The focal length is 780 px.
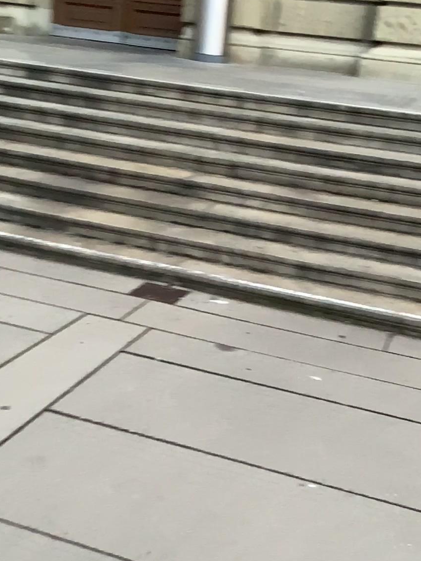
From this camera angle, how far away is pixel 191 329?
4.41m

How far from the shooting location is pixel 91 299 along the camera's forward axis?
468cm

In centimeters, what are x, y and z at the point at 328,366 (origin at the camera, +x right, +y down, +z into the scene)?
(62, 45, 411)

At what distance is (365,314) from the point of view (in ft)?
15.9

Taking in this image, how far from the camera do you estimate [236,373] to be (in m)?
3.89

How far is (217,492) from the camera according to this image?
285 centimetres

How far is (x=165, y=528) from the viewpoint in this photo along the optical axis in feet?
8.52

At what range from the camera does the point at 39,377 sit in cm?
359

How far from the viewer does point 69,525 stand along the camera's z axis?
2555 mm

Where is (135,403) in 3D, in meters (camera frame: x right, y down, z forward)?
(-0.33, 0.54, 3.46)

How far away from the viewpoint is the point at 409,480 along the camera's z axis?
120 inches
